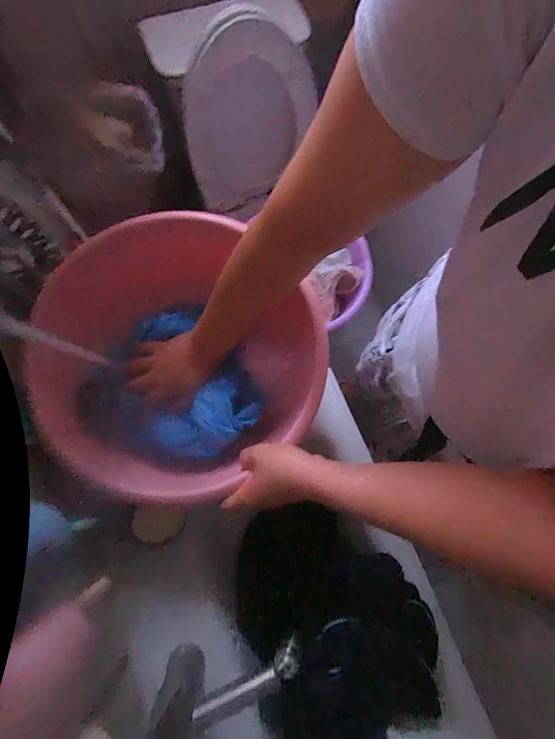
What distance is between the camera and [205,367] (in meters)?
0.465

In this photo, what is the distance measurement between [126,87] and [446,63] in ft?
2.557

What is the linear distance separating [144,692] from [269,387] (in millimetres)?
400

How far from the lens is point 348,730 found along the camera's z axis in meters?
0.432

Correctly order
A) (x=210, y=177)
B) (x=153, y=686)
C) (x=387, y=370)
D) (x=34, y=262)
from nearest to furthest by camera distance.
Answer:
(x=153, y=686) → (x=34, y=262) → (x=387, y=370) → (x=210, y=177)

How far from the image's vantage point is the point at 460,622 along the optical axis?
0.415 metres

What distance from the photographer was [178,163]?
83.0cm

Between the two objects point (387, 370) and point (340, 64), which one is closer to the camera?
point (340, 64)

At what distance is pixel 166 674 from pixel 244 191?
1.073m

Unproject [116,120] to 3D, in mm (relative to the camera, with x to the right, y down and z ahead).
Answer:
(-337, -521, 677)

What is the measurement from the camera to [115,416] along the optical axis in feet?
1.392

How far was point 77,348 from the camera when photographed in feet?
1.411

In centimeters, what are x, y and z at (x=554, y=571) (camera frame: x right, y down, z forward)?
(17.6, 12.9, 20.6)

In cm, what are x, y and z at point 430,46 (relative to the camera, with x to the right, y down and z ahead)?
(7.1, -15.1, 15.1)

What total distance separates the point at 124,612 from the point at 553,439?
0.546 metres

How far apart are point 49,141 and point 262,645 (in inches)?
38.18

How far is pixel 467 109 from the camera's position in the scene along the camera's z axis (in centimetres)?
16.4

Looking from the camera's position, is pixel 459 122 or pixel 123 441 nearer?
pixel 459 122

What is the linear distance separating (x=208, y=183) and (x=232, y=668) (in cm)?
103.8

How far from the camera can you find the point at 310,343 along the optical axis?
1.558 ft

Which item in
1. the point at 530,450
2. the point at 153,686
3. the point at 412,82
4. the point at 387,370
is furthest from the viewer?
the point at 387,370

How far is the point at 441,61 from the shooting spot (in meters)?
0.154

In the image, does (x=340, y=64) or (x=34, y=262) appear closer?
(x=340, y=64)
